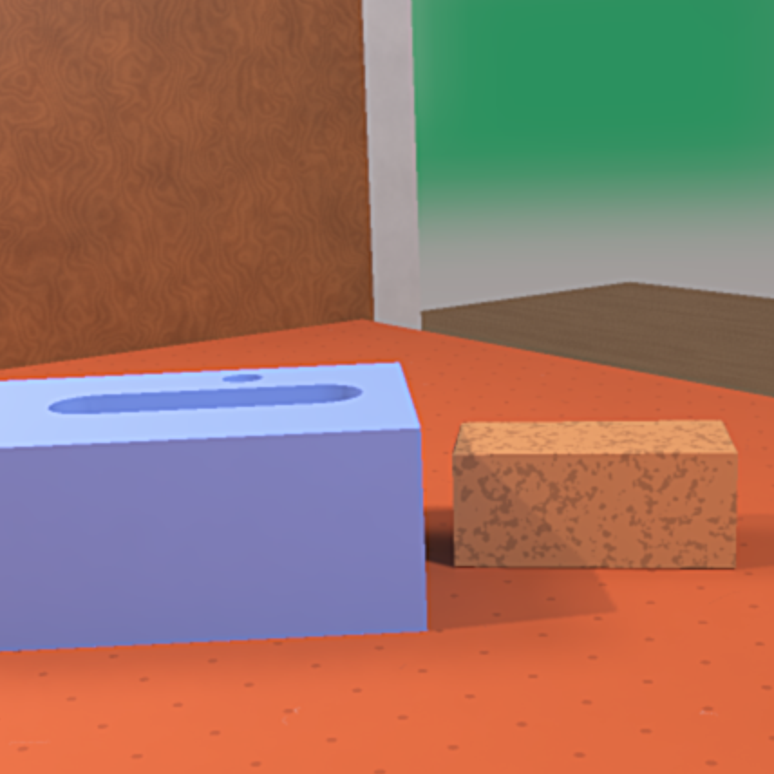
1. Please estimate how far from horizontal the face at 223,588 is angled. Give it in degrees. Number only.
90
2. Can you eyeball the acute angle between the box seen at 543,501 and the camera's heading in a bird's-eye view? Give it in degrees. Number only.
83
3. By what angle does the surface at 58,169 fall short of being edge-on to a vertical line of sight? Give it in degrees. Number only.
0
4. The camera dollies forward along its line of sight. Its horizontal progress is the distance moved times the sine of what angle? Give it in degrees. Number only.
79
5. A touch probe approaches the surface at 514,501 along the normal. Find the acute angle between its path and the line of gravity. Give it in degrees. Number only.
90
